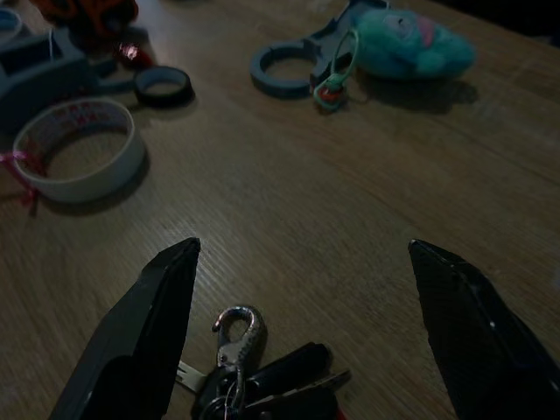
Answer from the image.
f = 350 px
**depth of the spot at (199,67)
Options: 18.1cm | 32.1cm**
32.1cm

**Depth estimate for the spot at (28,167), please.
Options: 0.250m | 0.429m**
0.250m

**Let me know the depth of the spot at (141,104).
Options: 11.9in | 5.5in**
11.9in

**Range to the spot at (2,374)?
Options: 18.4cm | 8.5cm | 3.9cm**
18.4cm

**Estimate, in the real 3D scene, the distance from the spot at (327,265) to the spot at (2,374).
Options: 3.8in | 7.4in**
7.4in

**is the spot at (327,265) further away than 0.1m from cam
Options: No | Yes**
Yes

